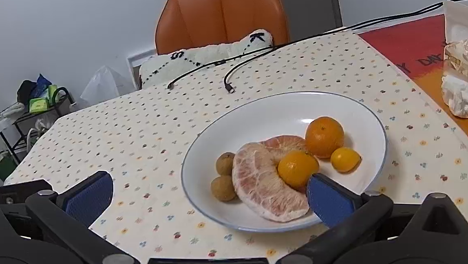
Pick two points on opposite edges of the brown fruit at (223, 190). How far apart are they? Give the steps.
Physical size ≈ 2.5 cm
Edges: (219, 176), (226, 201)
Size in the image = √((226 − 219)² + (201 − 176)²) = 26 px
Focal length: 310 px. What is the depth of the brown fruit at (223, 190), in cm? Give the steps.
Distance from the camera = focal length × physical size / size in the image = 310 × 2.5 / 26 = 29.8 cm
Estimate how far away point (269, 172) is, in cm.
27.2
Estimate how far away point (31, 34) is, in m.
1.808
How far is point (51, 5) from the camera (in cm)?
173.3
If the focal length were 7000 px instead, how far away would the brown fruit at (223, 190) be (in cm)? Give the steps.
Distance from the camera = focal length × physical size / size in the image = 7000 × 2.5 / 26 = 673.1 cm
